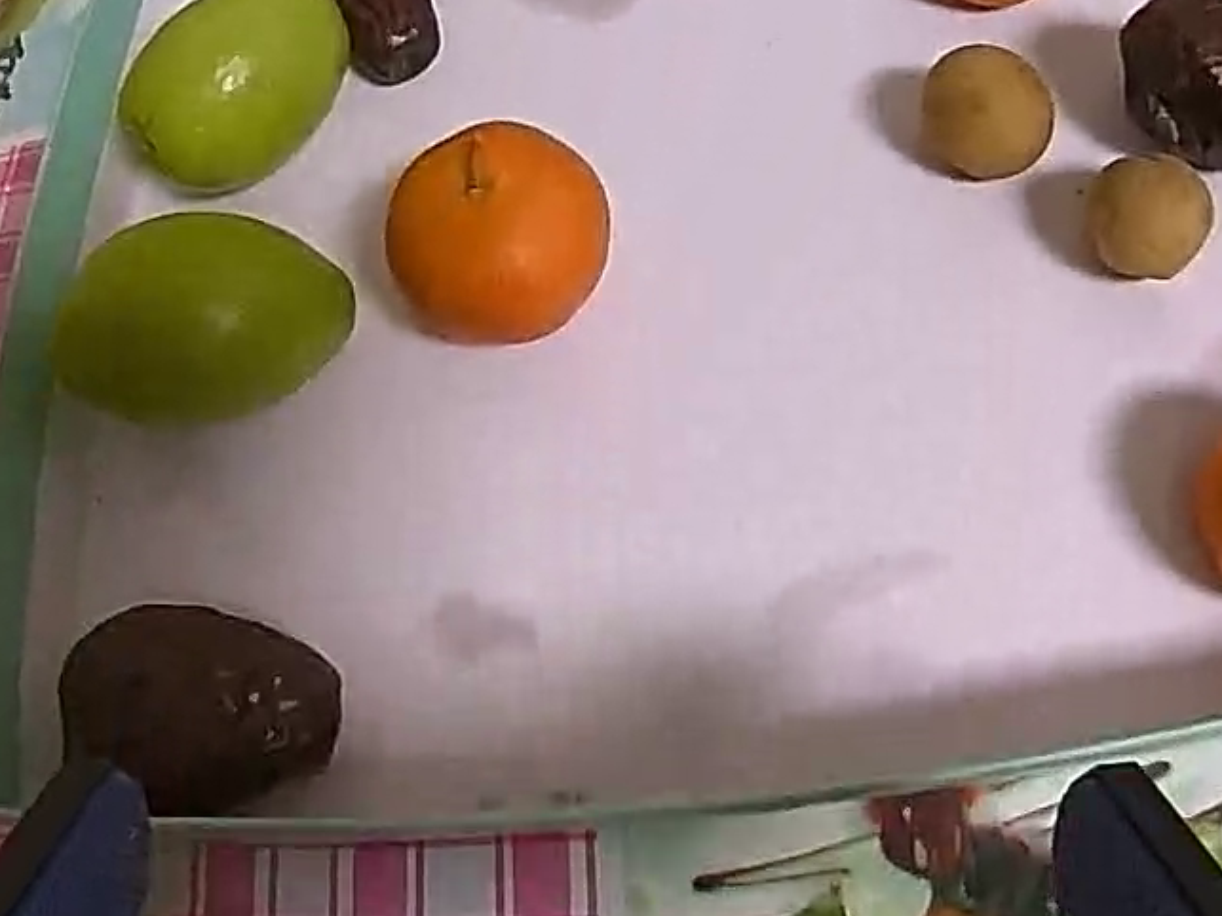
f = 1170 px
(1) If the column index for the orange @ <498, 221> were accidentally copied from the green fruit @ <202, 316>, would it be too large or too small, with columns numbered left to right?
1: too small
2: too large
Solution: 1
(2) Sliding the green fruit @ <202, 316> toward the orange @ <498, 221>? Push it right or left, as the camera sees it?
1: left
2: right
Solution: 2
